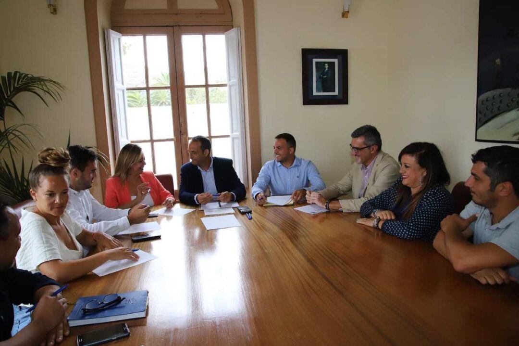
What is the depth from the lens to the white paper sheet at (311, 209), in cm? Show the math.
Edge pixels: (294, 209), (327, 209)
Physical span parallel to the image plane ≈ 22.6 cm
Span in pixels = 327 − 294 = 33 px
Focal length ≈ 370 px
Distance = focal length × physical span ÷ span in pixels = 370 × 22.6 ÷ 33 = 253.4 cm
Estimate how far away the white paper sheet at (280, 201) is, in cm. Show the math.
Edge pixels: (266, 201), (292, 200)
Physical span parallel to the image plane ≈ 20.0 cm
Span in pixels = √((292 − 266)² + (201 − 200)²) = 26 px
Distance = focal length × physical span ÷ span in pixels = 370 × 20.0 ÷ 26 = 284.6 cm
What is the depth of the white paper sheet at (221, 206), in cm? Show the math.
Edge pixels: (200, 207), (238, 203)
Physical span parallel to the image plane ≈ 29.2 cm
Span in pixels = √((238 − 200)² + (207 − 203)²) = 38 px
Distance = focal length × physical span ÷ span in pixels = 370 × 29.2 ÷ 38 = 284.3 cm
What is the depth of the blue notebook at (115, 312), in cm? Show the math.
Edge pixels: (69, 313), (148, 303)
Physical span parallel to the image plane ≈ 25.7 cm
Span in pixels = √((148 − 69)² + (313 − 303)²) = 80 px
Distance = focal length × physical span ÷ span in pixels = 370 × 25.7 ÷ 80 = 118.9 cm
